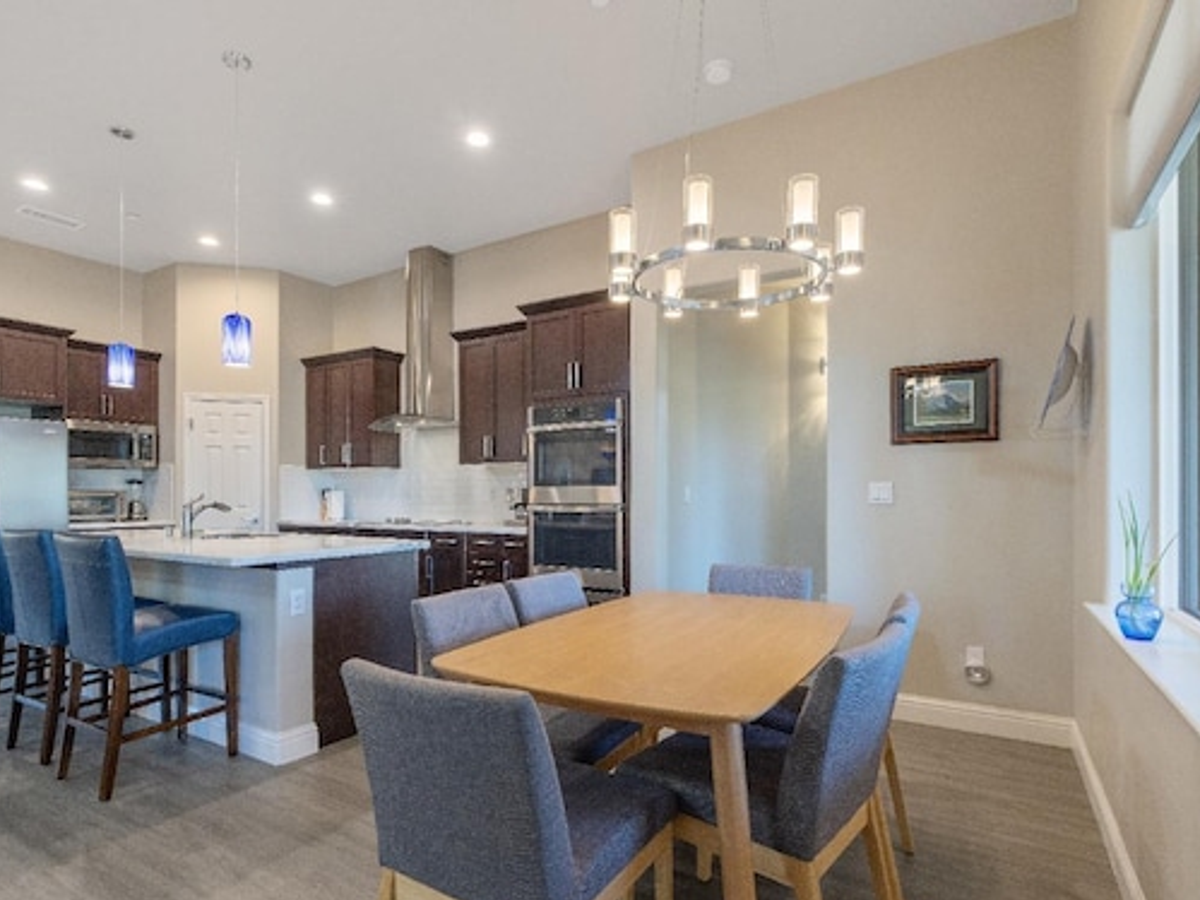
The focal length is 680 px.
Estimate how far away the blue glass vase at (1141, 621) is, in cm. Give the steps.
Endpoints: (1114, 615), (1162, 615)
Real size ≈ 13.5 cm
Size in pixels = 1162 − 1114 = 48 px
Depth = focal length × real size ÷ size in pixels = 680 × 13.5 ÷ 48 = 191.2 cm
